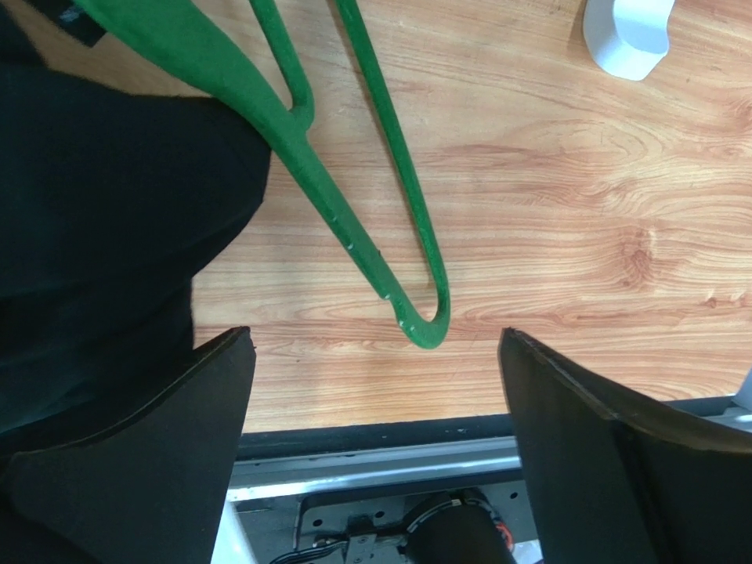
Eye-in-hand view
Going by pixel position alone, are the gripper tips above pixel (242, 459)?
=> Yes.
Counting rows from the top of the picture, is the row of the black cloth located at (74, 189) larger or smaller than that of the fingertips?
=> The row number is smaller for the black cloth located at (74, 189).
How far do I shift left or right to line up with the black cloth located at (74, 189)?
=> Best guess: 5.4 cm to the left.
